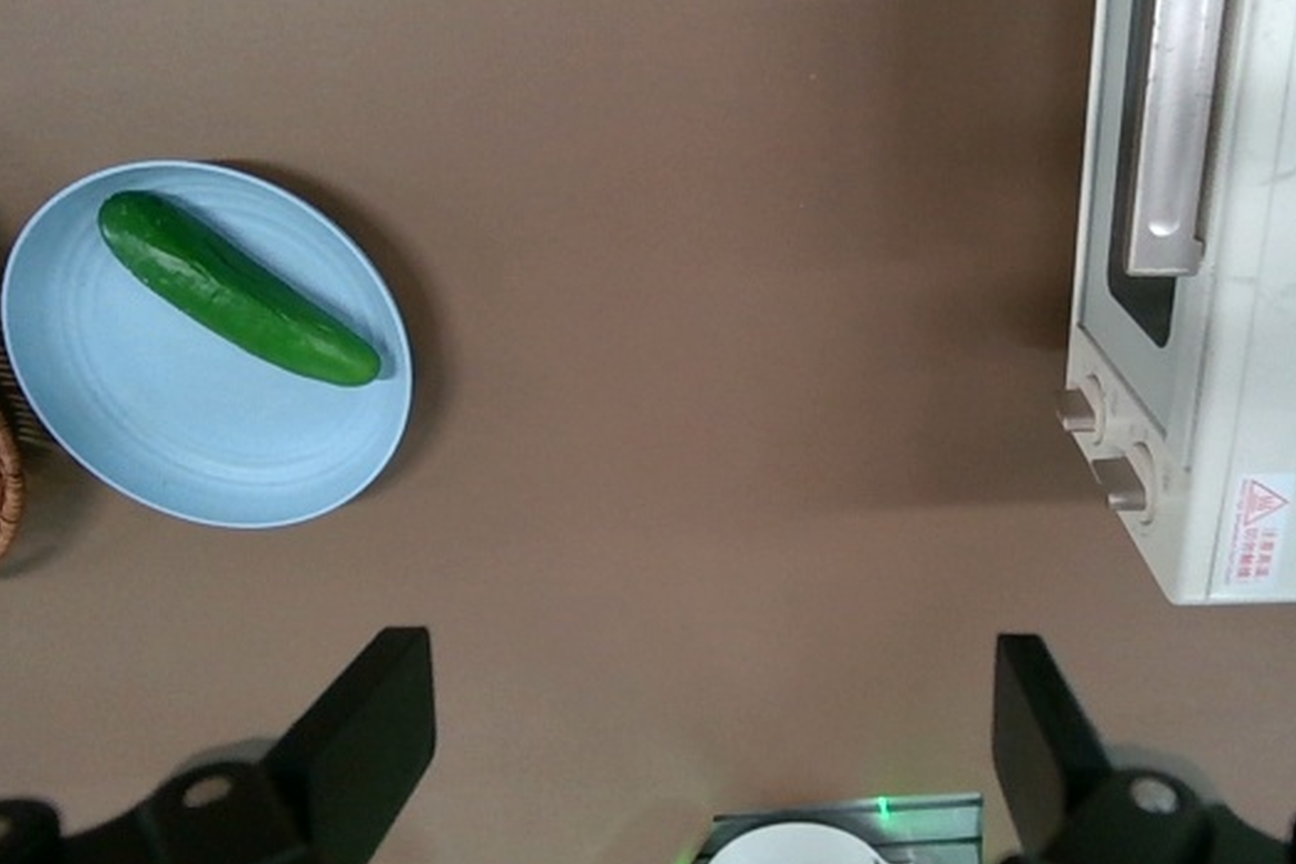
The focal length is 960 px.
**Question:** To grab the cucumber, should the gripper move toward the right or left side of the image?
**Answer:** Left

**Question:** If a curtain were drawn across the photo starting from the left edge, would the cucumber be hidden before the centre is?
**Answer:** Yes

